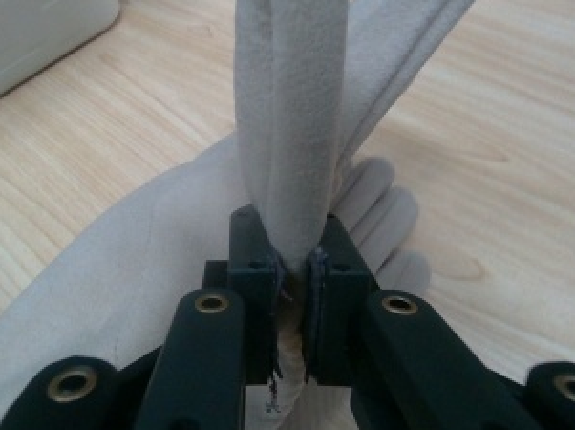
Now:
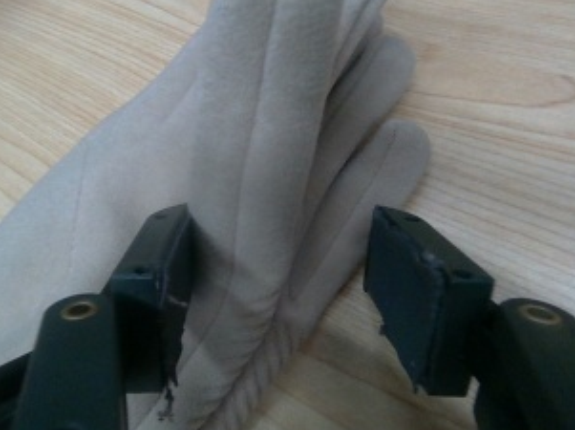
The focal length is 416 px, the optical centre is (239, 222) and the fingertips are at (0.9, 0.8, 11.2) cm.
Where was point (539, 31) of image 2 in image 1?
[464, 221]
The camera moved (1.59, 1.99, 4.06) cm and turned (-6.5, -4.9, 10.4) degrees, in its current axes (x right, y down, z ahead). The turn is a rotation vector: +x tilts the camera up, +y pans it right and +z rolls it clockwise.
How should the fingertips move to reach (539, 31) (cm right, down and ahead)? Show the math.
Same point in image 1: (464, 221)
Lens distortion: small
Corrected for the turn = (464, 221) rotated by (6.5, 4.9, -10.4) degrees = (507, 126)
Parallax in y = 126 - 31 = 95 px
Pixels from centre = 126 - 222 = -96 px
Depth = (focal length × move down - pixels from centre × move ahead) / parallax = (416 × 1.99 - (-96) × 4.06) / 95 = (827.84 - (-389.76)) / 95 = 1217.6 / 95 = 12.8 cm
Right of the camera ≈ 9.4 cm
Down from the camera ≈ -6.0 cm
Offset = (right, down, depth) - fingertips = (9.4, -6.0, 12.8) - (0.9, 0.8, 11.2) = (8.5, -6.8, 1.6) cm
Would closing now pinch that exact spot? no
